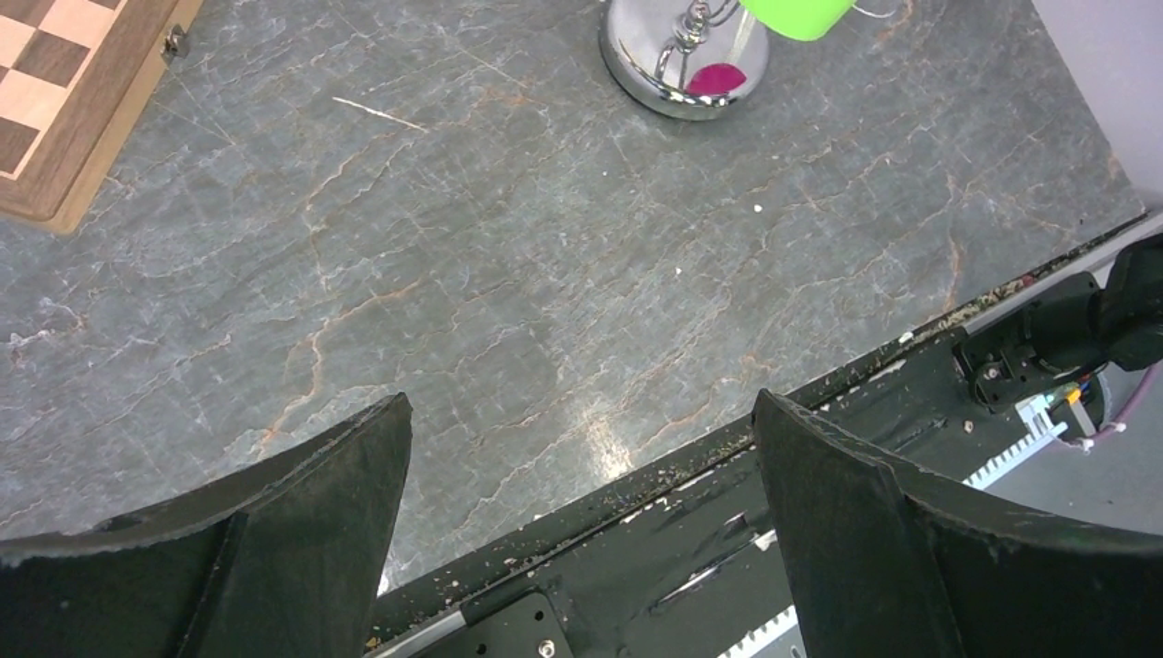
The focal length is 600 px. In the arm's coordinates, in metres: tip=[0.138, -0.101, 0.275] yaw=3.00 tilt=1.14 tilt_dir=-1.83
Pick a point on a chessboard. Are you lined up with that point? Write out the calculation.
Chessboard: at (82, 47)
Where the gripper would land, going straight down: (486, 450)
Error right in the picture ≈ -0.262 m
Error up in the picture ≈ 0.240 m
Picture right, in the arm's axes = (cos(yaw), sin(yaw)) = (cos(3.00), sin(3.00)) = (-0.990, 0.141)
Picture up, in the arm's axes = (-sin(yaw), cos(yaw)) = (-0.141, -0.990)
Move = error right × picture right + error up × picture up = -0.262 × (-0.990, 0.141) + 0.240 × (-0.141, -0.990) = (0.226, -0.275) m
Goal = tip + move = (0.138, -0.101) + (0.226, -0.275) = (0.364, -0.376) m
Length of the move = √(0.226² + (-0.275)²) = 0.356 m
Lined up (within 0.02 m)? 0.356 ≥ 0.02, so no
